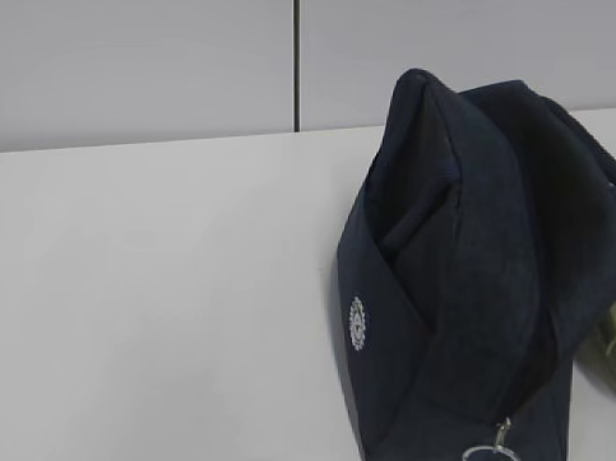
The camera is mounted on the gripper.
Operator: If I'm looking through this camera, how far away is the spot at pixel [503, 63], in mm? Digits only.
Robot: 681
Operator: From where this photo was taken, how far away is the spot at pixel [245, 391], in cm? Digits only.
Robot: 43
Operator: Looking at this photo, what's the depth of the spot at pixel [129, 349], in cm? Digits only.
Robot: 45
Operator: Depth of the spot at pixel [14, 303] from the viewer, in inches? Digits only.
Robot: 19
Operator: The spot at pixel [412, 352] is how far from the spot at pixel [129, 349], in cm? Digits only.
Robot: 22
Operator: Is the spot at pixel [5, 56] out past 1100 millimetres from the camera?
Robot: no
